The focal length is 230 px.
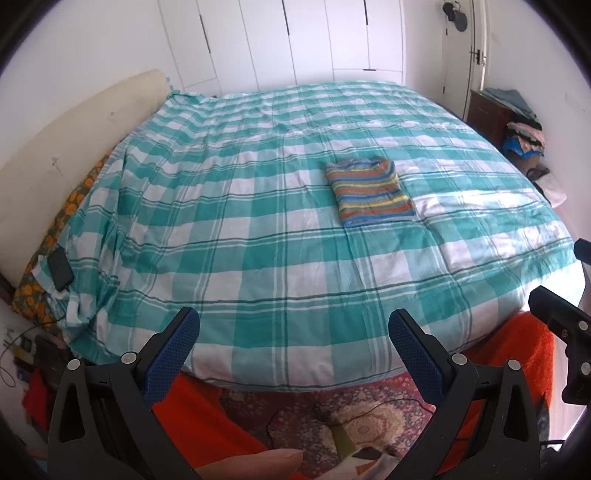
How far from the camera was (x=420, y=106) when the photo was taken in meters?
0.993

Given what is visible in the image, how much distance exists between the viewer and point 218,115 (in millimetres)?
1200

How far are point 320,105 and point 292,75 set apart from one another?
1237mm

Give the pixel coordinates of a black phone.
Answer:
[60,269]

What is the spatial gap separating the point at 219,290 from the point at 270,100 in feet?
4.210

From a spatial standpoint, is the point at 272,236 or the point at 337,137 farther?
the point at 337,137

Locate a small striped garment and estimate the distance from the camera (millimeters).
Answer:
(371, 190), 579 millimeters

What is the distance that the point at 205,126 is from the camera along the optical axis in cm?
108.6

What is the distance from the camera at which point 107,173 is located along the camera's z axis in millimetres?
588

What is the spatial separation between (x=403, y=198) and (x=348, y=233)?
187mm

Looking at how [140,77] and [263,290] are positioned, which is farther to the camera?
[140,77]

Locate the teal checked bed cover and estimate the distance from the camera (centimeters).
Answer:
(259, 222), 57.6 centimeters

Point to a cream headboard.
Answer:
[74, 122]

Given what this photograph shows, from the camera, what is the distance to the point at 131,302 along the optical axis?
436 mm

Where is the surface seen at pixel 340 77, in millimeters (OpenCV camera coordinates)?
(490, -1709, 1857)

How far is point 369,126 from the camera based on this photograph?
83.4cm

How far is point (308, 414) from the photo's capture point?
629 millimetres

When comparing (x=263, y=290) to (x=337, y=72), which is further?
(x=337, y=72)

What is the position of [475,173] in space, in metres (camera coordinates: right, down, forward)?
(0.633, -0.244, 0.574)

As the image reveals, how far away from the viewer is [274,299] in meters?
0.429

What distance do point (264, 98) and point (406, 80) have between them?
2116mm
